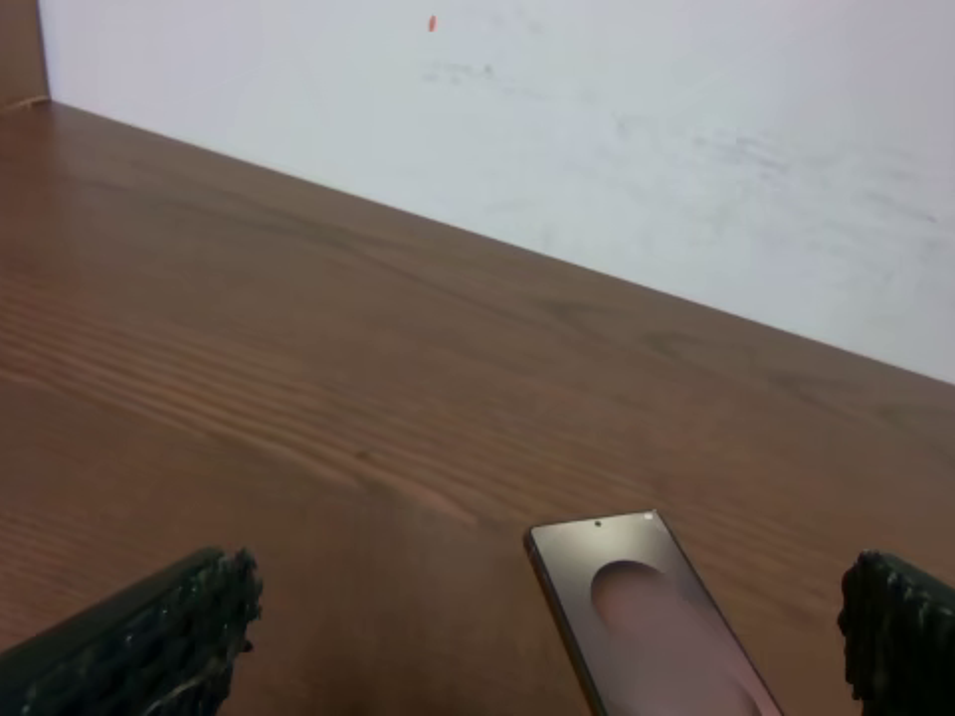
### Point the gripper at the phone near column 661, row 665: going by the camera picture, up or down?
down

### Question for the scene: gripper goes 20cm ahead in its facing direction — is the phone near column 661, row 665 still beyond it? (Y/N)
N

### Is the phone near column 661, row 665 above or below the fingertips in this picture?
below

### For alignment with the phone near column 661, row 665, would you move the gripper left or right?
right

